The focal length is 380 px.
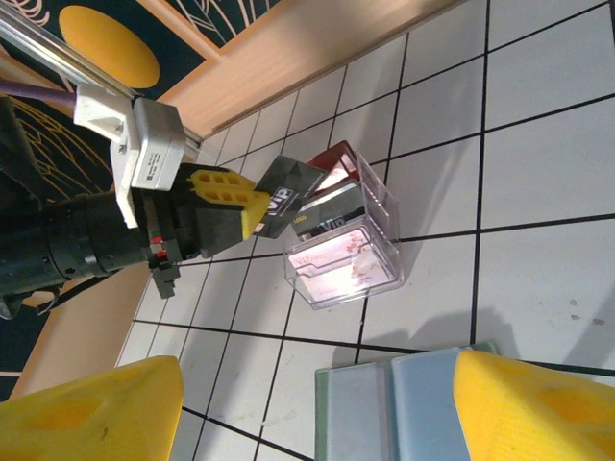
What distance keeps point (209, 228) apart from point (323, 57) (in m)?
0.435

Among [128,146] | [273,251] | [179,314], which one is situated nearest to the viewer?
[128,146]

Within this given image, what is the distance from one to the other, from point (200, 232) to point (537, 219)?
249 millimetres

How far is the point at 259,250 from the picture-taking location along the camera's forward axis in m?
0.505

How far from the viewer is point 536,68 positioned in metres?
0.333

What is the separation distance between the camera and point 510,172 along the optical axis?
0.309 metres

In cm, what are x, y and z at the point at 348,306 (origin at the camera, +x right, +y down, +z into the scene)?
(3.9, 6.9, 36.5)

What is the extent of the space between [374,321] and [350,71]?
14.61 inches

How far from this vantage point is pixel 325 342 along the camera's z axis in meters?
0.365

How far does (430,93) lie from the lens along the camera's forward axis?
0.411 m

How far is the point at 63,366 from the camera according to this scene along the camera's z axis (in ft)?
2.207

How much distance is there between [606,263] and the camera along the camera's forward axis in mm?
238

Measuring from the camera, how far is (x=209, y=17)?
58.4 cm

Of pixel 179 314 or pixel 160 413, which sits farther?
pixel 179 314

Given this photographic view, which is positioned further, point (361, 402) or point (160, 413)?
point (361, 402)

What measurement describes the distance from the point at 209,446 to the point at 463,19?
554 millimetres

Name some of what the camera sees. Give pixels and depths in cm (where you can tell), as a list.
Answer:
- clear box [346, 245]
- dark card [291, 187]: 31.3 cm

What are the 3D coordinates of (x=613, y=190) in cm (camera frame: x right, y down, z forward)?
(20.6, -3.0, 25.3)
